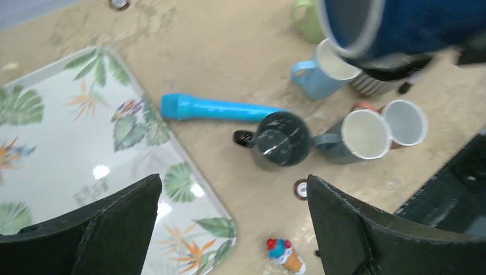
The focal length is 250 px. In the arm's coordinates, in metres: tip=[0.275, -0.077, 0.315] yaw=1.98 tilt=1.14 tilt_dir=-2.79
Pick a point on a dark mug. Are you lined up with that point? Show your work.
Dark mug: pixel (279, 144)
Going straight down, the gripper lands at: (220, 202)
Gap right in the picture ≈ 0.100 m
Gap up in the picture ≈ 0.098 m
Picture right, in the arm's axes = (cos(yaw), sin(yaw)) = (cos(1.98), sin(1.98)) = (-0.398, 0.917)
Picture up, in the arm's axes = (-sin(yaw), cos(yaw)) = (-0.917, -0.398)
Move = gap right × picture right + gap up × picture up = 0.100 × (-0.398, 0.917) + 0.098 × (-0.917, -0.398) = (-0.130, 0.053) m
Target = tip + move = (0.275, -0.077) + (-0.130, 0.053) = (0.145, -0.024) m
Distance to move = √((-0.130)² + 0.053²) = 0.140 m
Lined up (within 0.02 m)? 0.140 ≥ 0.02, so no
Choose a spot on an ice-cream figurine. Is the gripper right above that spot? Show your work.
Ice-cream figurine: pixel (282, 253)
Going straight down, the gripper lands at: (220, 202)
Gap right in the picture ≈ 0.101 m
Gap up in the picture ≈ -0.080 m
Picture right, in the arm's axes = (cos(yaw), sin(yaw)) = (cos(1.98), sin(1.98)) = (-0.398, 0.917)
Picture up, in the arm's axes = (-sin(yaw), cos(yaw)) = (-0.917, -0.398)
Move = gap right × picture right + gap up × picture up = 0.101 × (-0.398, 0.917) + (-0.080) × (-0.917, -0.398) = (0.033, 0.124) m
Target = tip + move = (0.275, -0.077) + (0.033, 0.124) = (0.308, 0.047) m
Distance to move = √(0.033² + 0.124²) = 0.128 m
Lined up (within 0.02 m)? 0.128 ≥ 0.02, so no
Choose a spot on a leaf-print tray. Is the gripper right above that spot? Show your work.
Leaf-print tray: pixel (85, 131)
Going straight down, the gripper lands at: (220, 202)
Gap right in the picture ≈ -0.235 m
Gap up in the picture ≈ 0.115 m
Picture right, in the arm's axes = (cos(yaw), sin(yaw)) = (cos(1.98), sin(1.98)) = (-0.398, 0.917)
Picture up, in the arm's axes = (-sin(yaw), cos(yaw)) = (-0.917, -0.398)
Move = gap right × picture right + gap up × picture up = -0.235 × (-0.398, 0.917) + 0.115 × (-0.917, -0.398) = (-0.012, -0.261) m
Target = tip + move = (0.275, -0.077) + (-0.012, -0.261) = (0.263, -0.338) m
Distance to move = √((-0.012)² + (-0.261)²) = 0.261 m
Lined up (within 0.02 m)? 0.261 ≥ 0.02, so no
